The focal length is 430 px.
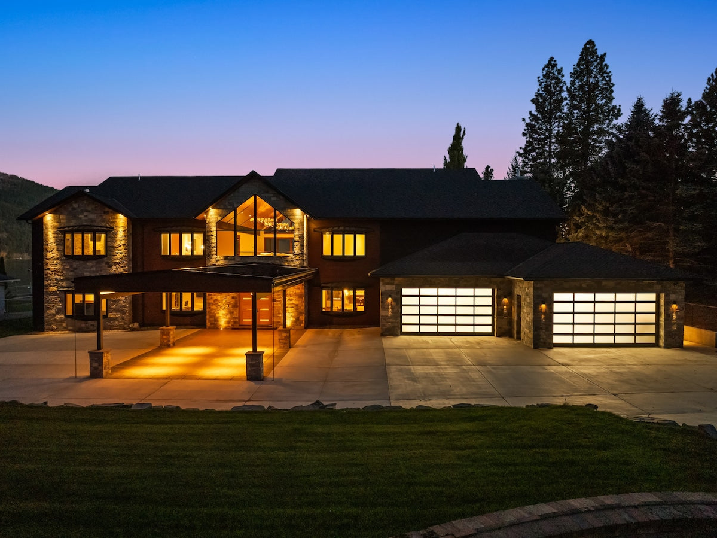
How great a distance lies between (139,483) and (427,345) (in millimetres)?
14185

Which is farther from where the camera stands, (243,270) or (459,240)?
(459,240)

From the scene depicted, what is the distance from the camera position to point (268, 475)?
19.7ft

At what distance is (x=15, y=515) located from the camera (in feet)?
16.1

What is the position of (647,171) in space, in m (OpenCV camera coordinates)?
(19.33, -6.53, 29.06)

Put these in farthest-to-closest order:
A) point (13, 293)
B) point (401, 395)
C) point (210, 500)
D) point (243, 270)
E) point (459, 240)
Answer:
point (13, 293)
point (459, 240)
point (243, 270)
point (401, 395)
point (210, 500)

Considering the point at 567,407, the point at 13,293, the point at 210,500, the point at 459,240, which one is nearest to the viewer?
the point at 210,500

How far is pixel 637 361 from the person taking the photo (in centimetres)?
1567

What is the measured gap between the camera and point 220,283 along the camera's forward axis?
44.1ft

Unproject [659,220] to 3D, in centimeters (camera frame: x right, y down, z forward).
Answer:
(2037, -328, 2940)

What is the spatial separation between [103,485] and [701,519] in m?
7.21

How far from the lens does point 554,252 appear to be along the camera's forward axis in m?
20.0

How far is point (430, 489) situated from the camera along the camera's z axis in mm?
5544

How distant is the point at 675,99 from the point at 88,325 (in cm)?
3809

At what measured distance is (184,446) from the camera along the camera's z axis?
7065 millimetres

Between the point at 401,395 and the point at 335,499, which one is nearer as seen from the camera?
the point at 335,499

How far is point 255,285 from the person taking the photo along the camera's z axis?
1336 centimetres

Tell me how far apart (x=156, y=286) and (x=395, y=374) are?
26.2ft

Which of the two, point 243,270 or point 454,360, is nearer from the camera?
point 454,360

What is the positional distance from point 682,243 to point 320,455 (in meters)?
29.6

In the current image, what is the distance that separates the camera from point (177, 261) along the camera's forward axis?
951 inches

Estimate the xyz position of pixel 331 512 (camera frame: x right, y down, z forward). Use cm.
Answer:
(-31, 281, 502)

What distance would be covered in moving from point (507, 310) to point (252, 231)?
13522 millimetres
